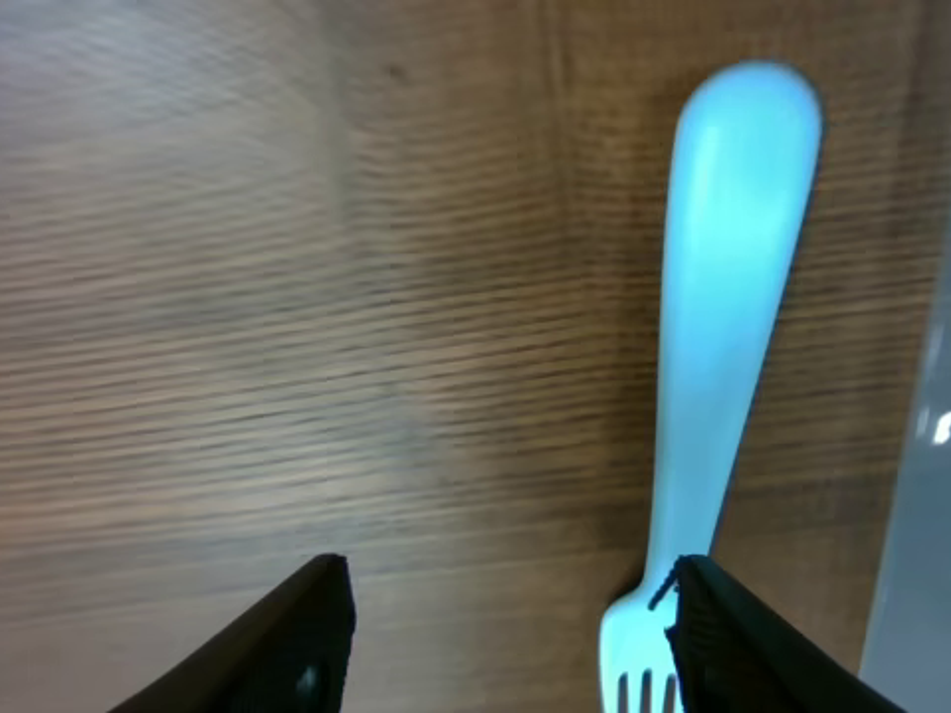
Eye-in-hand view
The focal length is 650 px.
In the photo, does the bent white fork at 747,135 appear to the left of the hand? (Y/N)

N.

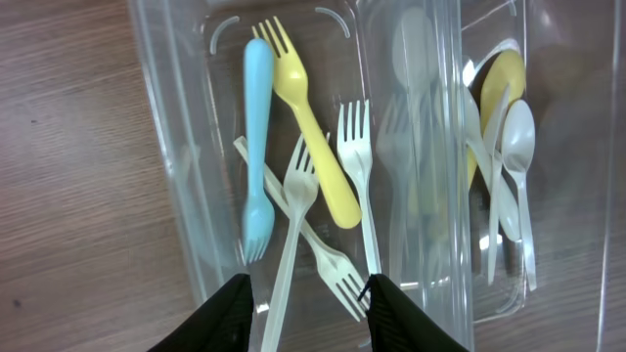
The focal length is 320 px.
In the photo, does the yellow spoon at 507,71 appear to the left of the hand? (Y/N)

N.

